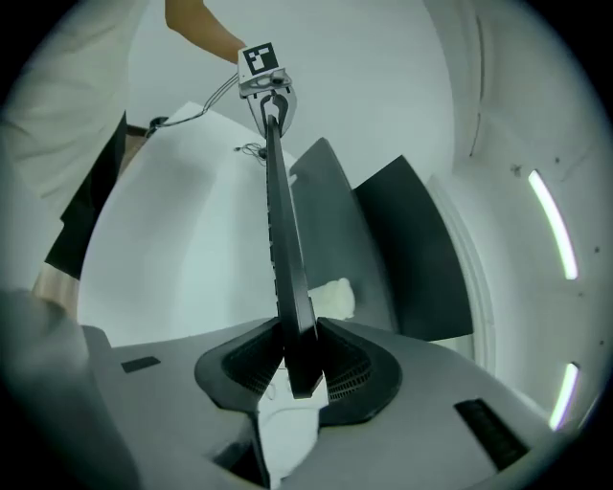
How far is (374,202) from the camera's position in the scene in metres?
0.50

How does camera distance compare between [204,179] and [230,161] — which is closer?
[204,179]

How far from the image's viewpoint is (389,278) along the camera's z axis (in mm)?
434

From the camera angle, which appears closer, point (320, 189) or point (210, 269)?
point (210, 269)

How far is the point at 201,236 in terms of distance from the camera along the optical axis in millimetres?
309

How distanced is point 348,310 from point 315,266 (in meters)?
0.21

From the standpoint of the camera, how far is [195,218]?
0.31m

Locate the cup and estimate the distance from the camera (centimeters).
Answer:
(331, 296), 28.5 centimeters

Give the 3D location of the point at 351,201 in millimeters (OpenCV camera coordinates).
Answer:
(142, -128, 410)

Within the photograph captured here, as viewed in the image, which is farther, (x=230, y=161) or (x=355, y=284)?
(x=230, y=161)

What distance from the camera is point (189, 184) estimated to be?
32.0 centimetres

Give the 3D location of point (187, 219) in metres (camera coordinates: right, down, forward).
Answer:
(-0.285, -0.060, 0.294)

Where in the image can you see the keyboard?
(282, 239)

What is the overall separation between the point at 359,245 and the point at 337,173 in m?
0.27

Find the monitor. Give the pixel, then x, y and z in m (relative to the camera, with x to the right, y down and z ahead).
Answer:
[421,249], at (0.355, 0.015, 0.367)

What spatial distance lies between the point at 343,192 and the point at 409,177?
243 mm

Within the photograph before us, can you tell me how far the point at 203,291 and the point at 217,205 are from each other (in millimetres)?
237

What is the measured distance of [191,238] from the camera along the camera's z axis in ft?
0.95

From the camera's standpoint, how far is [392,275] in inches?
16.88

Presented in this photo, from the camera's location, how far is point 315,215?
20.32 inches
